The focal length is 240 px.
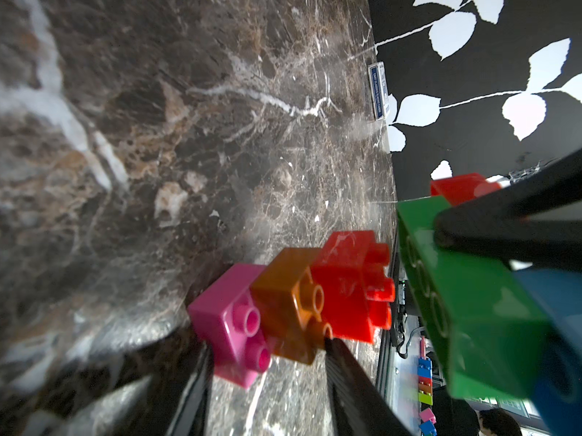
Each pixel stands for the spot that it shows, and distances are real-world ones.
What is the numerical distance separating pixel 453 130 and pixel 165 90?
72.5cm

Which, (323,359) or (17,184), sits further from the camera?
(323,359)

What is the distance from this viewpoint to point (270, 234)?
145 mm

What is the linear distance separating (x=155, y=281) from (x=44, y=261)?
0.031 m

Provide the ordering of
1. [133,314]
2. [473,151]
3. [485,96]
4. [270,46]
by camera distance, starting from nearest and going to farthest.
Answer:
[133,314] < [270,46] < [485,96] < [473,151]

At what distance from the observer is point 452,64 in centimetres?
58.3

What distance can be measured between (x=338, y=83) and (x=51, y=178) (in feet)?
0.966

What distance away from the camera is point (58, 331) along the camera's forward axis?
0.057 m

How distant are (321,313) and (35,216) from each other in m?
0.095

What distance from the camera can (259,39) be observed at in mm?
147

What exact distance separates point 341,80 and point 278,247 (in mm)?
235

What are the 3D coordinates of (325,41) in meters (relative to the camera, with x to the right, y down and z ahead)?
(0.034, -0.171, 0.254)

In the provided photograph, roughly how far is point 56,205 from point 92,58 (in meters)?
0.043

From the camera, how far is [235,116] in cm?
12.2

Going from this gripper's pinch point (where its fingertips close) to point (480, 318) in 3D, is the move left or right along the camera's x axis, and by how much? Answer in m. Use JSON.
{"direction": "right", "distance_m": 0.058}

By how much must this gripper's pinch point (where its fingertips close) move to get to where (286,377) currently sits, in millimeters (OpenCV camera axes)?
(7, 43, 56)

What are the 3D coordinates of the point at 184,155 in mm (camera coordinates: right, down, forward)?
(-43, -24, 93)

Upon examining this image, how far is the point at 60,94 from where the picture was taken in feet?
0.192

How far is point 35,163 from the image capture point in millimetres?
54

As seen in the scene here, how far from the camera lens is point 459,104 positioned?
614mm

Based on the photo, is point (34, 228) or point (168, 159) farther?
point (168, 159)

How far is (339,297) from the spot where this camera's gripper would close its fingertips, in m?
0.035

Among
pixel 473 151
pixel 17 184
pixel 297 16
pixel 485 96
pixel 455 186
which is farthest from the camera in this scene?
pixel 473 151

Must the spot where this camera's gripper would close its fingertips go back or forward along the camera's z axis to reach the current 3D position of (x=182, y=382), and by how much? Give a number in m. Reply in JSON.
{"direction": "back", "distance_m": 0.026}

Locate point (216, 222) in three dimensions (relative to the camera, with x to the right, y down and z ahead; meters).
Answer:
(-0.034, 0.002, 0.108)

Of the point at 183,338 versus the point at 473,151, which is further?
the point at 473,151

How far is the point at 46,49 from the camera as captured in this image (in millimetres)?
56
